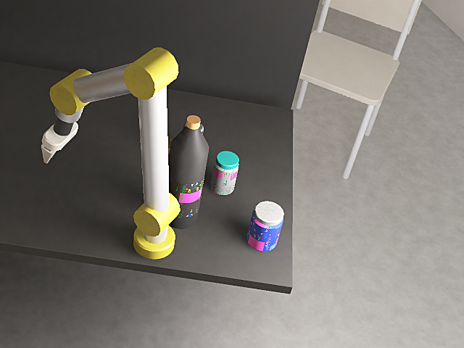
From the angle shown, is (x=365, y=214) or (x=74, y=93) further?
(x=365, y=214)

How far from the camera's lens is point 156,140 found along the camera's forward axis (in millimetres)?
1362

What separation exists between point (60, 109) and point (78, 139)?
384 millimetres

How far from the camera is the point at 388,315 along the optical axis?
2.581 metres

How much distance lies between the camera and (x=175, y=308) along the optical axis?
8.053 ft

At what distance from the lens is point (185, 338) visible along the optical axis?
2.368 metres

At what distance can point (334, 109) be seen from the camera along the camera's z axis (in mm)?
3532

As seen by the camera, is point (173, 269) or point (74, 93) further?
point (173, 269)

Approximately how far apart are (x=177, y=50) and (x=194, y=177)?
70.3 centimetres

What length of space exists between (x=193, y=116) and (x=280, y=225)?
0.338 m

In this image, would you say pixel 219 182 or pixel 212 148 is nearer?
pixel 219 182

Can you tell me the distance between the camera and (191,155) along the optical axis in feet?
4.887

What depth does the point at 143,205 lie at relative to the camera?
1.501 m

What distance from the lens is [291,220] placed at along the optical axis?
5.671 feet

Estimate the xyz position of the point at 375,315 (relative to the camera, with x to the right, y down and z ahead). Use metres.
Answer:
(0.552, 0.546, 2.569)

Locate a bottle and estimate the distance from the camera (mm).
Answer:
(188, 172), 1518 mm

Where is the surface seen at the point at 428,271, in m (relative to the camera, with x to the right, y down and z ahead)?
(0.821, 0.407, 2.780)

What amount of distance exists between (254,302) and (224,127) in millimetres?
847
